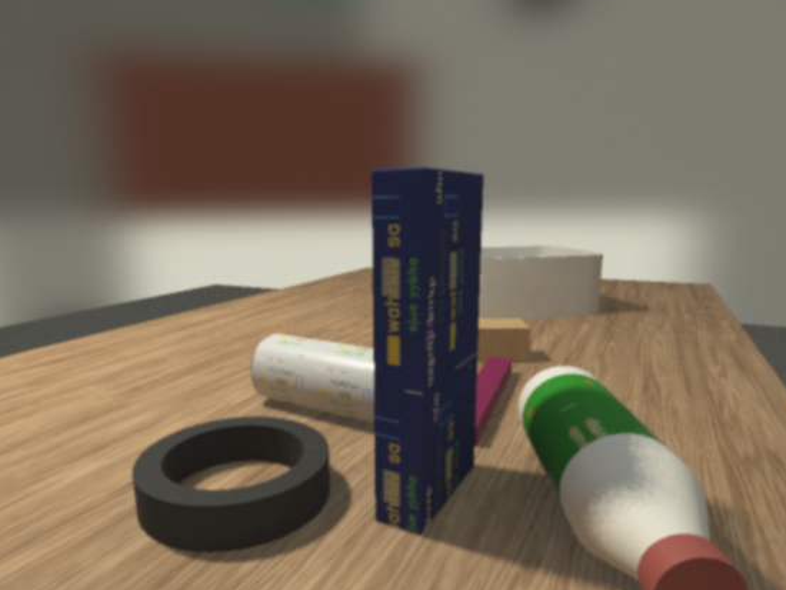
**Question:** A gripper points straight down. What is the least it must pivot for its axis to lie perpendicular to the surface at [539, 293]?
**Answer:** ~90 deg

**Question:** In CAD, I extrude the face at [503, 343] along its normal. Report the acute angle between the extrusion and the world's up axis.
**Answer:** ~90 deg

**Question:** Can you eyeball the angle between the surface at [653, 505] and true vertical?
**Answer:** ~62 deg

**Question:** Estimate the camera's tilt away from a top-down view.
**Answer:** ~80 deg

